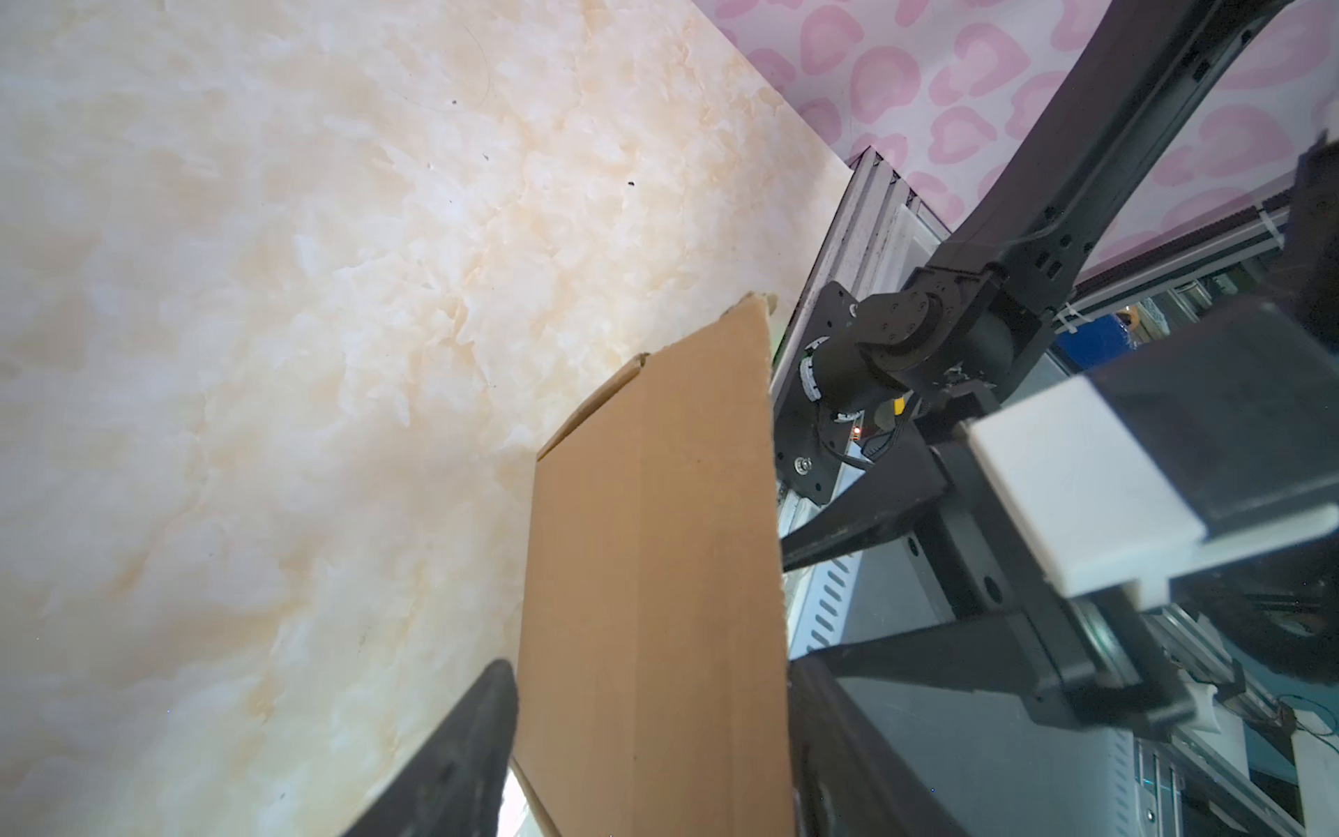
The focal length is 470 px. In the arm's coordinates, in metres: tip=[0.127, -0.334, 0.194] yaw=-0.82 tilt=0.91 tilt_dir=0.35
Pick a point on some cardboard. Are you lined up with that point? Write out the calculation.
Cardboard: pixel (653, 745)
Going straight down, the gripper lands at: (502, 629)
Offset right in the image ≈ 0.010 m
Offset up in the image ≈ -0.017 m
Image right, in the arm's axes = (cos(yaw), sin(yaw)) = (cos(-0.82), sin(-0.82)) = (0.682, -0.731)
Image up, in the arm's axes = (-sin(yaw), cos(yaw)) = (0.731, 0.682)
Move = offset right × image right + offset up × image up = 0.010 × (0.682, -0.731) + (-0.017) × (0.731, 0.682) = (-0.006, -0.019) m
New position = tip + move = (0.127, -0.334) + (-0.006, -0.019) = (0.121, -0.353) m
Length of the move = √((-0.006)² + (-0.019)²) = 0.01992 m
Lined up (within 0.02 m)? 0.01992 < 0.02, so yes
